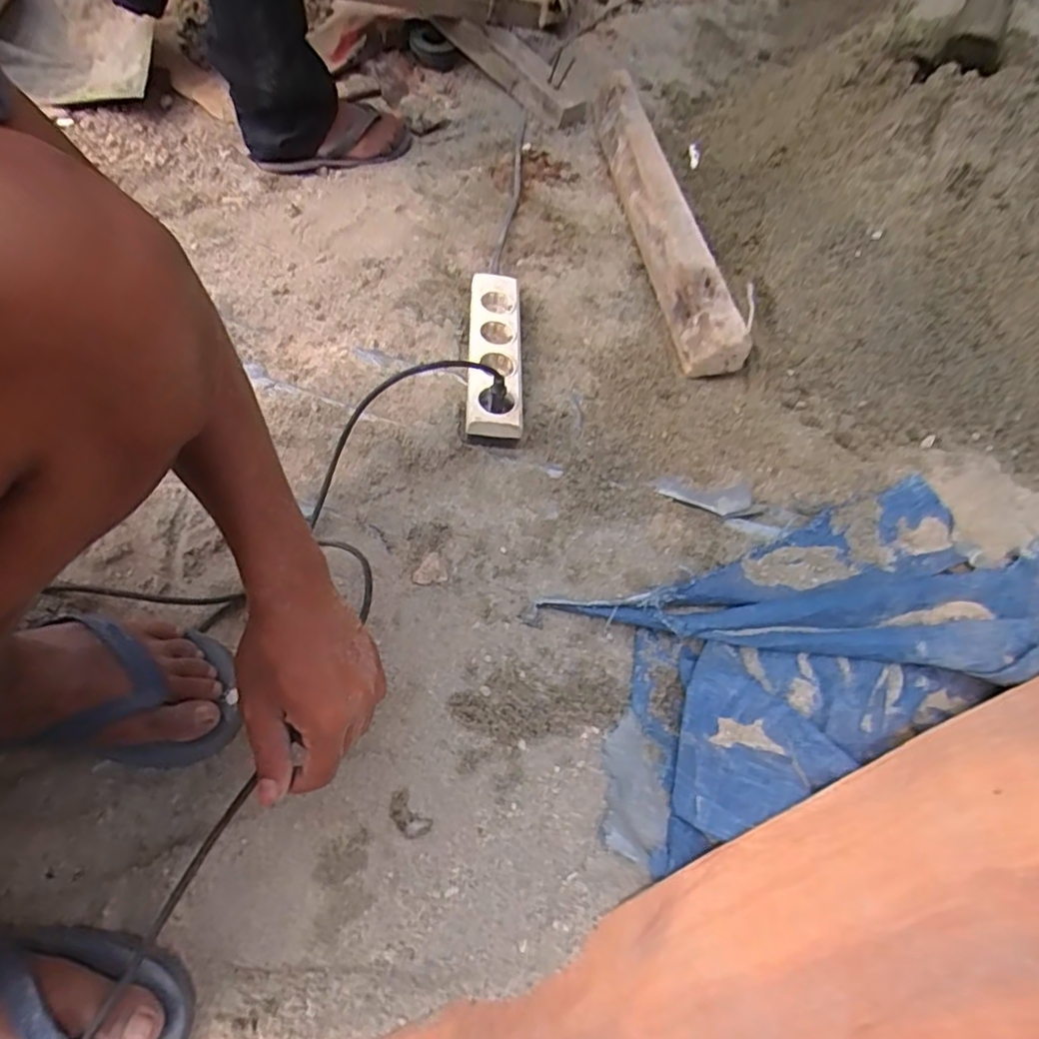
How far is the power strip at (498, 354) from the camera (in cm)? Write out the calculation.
Endpoints: (500, 275), (493, 439)
True size ~ 18.9 cm
Size in pixels = sqrt((500 - 493)**2 + (439 - 275)**2) = 164 px
Focal length ~ 610 px
Depth = focal length * true size / size in pixels = 610 * 18.9 / 164 = 70.3 cm
